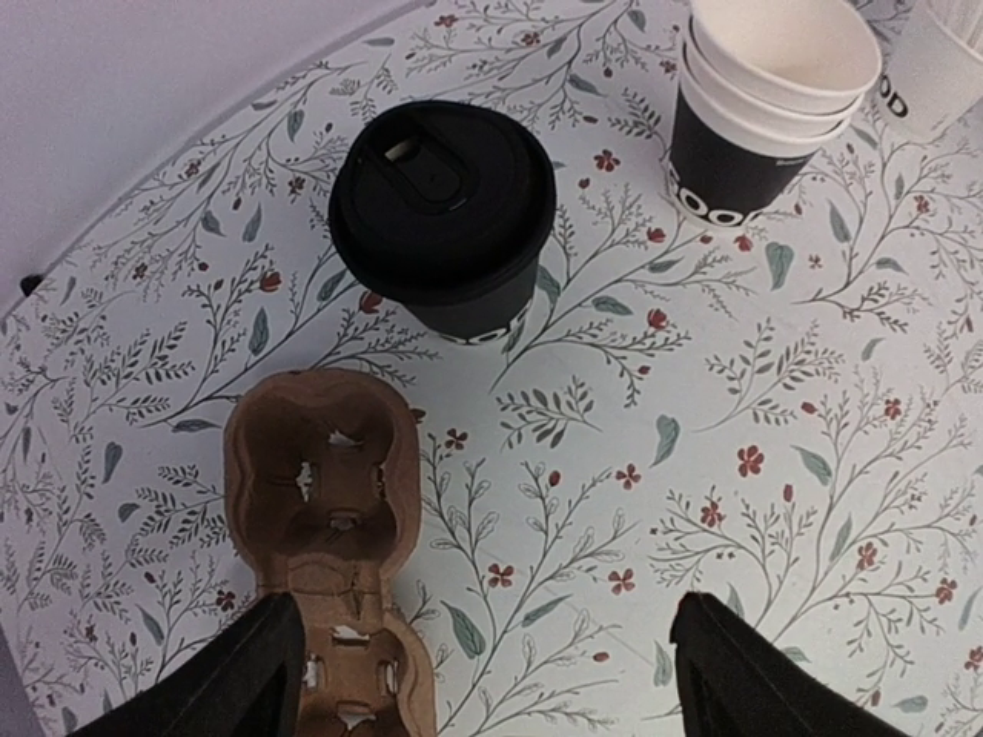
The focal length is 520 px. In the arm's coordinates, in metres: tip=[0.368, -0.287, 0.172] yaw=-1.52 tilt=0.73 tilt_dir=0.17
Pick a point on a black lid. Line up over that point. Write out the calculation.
Black lid: pixel (441, 206)
Spot straight below the gripper: (525, 553)
Gap right in the picture ~ -0.022 m
Gap up in the picture ~ 0.125 m
Picture right, in the arm's axes = (cos(yaw), sin(yaw)) = (cos(-1.52), sin(-1.52)) = (0.051, -0.999)
Picture up, in the arm's axes = (-sin(yaw), cos(yaw)) = (0.999, 0.051)
Move = gap right * picture right + gap up * picture up = -0.022 * (0.051, -0.999) + 0.125 * (0.999, 0.051) = (0.124, 0.028) m
Target = tip + move = (0.368, -0.287) + (0.124, 0.028) = (0.492, -0.259) m
Distance to move = sqrt(0.124**2 + 0.028**2) = 0.127 m
Lined up already (within 0.02 m)? 0.127 >= 0.02, so no
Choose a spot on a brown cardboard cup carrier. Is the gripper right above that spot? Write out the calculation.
Brown cardboard cup carrier: pixel (323, 449)
Spot straight below the gripper: (525, 553)
Gap right in the picture ~ -0.111 m
Gap up in the picture ~ 0.055 m
Picture right, in the arm's axes = (cos(yaw), sin(yaw)) = (cos(-1.52), sin(-1.52)) = (0.051, -0.999)
Picture up, in the arm's axes = (-sin(yaw), cos(yaw)) = (0.999, 0.051)
Move = gap right * picture right + gap up * picture up = -0.111 * (0.051, -0.999) + 0.055 * (0.999, 0.051) = (0.049, 0.114) m
Target = tip + move = (0.368, -0.287) + (0.049, 0.114) = (0.417, -0.173) m
Distance to move = sqrt(0.049**2 + 0.114**2) = 0.124 m
Lined up (within 0.02 m)? 0.124 >= 0.02, so no
